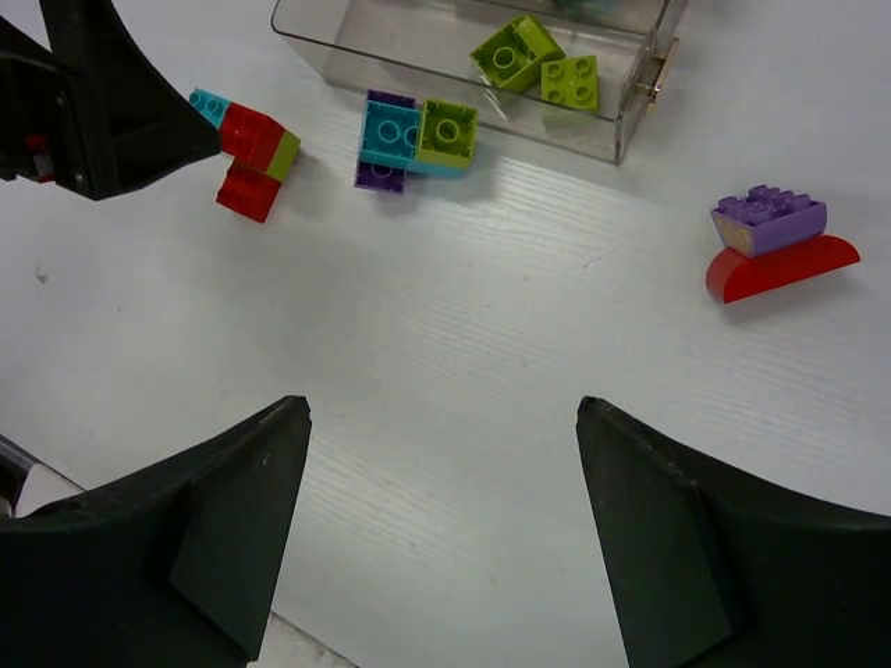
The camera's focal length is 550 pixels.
<question>If objects are stored in an array ordered by image column, with index 0 at the left, which gets index 0: the lime brick at (511, 56) or the purple brick at (771, 219)?</question>
<answer>the lime brick</answer>
<question>If a horizontal line swept down the image from its top edge, which would it touch first, the lime brick at (511, 56) or the purple brick at (771, 219)?</question>
<answer>the lime brick</answer>
